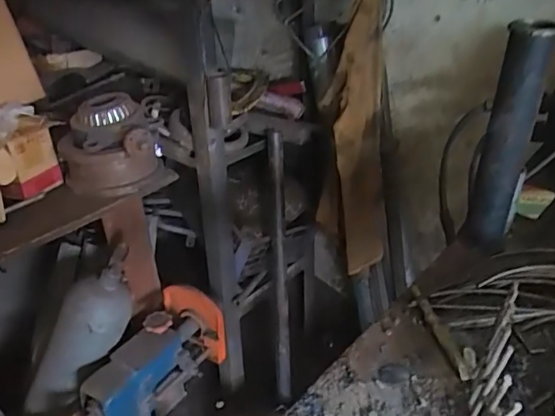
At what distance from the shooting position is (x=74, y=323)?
1148mm

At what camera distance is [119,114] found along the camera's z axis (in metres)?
1.13

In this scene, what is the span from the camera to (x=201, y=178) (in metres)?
1.34

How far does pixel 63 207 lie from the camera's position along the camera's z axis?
43.89 inches

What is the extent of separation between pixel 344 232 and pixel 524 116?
758mm

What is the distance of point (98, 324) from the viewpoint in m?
1.16

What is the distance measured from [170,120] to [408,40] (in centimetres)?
58.7

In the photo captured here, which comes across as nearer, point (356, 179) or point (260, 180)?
point (356, 179)

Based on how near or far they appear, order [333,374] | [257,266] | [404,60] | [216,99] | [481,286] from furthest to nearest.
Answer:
[257,266] → [404,60] → [216,99] → [481,286] → [333,374]

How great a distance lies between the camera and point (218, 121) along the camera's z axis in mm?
1123

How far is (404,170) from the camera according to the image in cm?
127.2

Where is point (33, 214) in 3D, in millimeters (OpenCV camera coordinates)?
(-519, 15, 1115)

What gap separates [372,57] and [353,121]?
14.7 centimetres

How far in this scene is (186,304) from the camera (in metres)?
1.34

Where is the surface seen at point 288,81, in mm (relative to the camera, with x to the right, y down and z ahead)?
(29, -347, 1457)

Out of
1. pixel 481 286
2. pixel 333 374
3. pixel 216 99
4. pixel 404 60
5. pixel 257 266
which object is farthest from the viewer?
pixel 257 266

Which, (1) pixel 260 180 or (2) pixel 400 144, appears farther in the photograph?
(1) pixel 260 180

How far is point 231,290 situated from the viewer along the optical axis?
142.6 cm

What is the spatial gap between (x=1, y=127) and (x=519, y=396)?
107.2 centimetres

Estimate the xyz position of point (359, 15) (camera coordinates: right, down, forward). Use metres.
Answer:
(0.165, -0.389, 1.071)

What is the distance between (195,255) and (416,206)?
2.179 ft

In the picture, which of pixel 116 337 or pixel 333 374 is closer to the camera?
pixel 333 374

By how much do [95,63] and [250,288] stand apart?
34.46 inches
